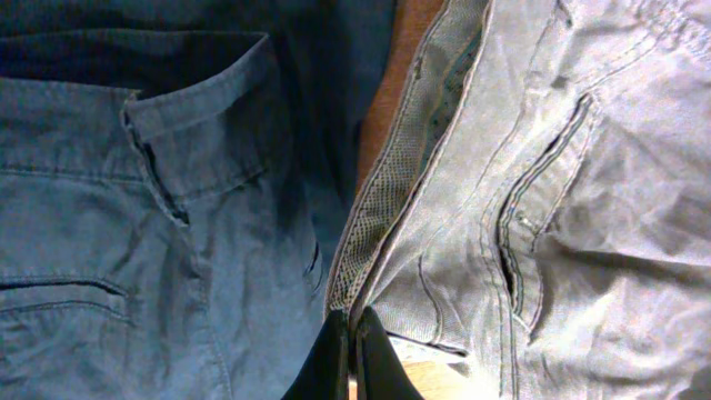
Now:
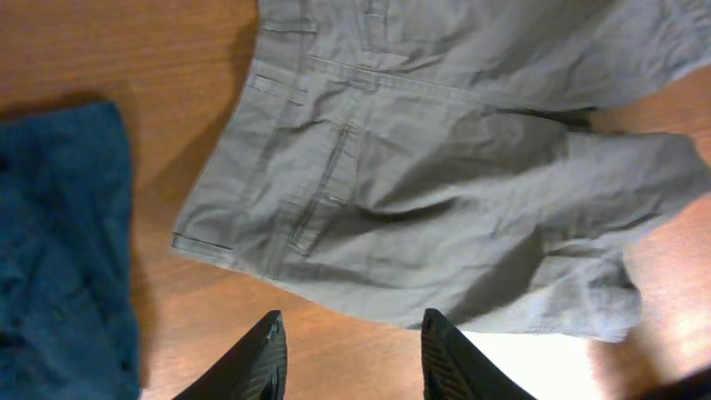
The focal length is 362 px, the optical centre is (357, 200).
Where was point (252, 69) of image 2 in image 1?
out of view
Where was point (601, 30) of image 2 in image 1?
out of view
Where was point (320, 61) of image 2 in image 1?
out of view
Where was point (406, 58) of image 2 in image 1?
out of view
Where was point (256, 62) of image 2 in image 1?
out of view
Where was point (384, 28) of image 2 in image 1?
out of view
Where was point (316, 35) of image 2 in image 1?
out of view
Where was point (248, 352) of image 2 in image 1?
on the gripper
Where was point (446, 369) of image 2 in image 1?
on the gripper
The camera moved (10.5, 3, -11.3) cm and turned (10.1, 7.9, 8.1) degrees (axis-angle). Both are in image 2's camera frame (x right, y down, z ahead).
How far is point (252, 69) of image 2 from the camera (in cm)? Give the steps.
Same point in image 1: out of view, so can't triangulate
Estimated depth ≈ 31.4 cm
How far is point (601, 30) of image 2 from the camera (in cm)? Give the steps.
Same point in image 1: out of view, so can't triangulate
Estimated depth ≈ 38.7 cm
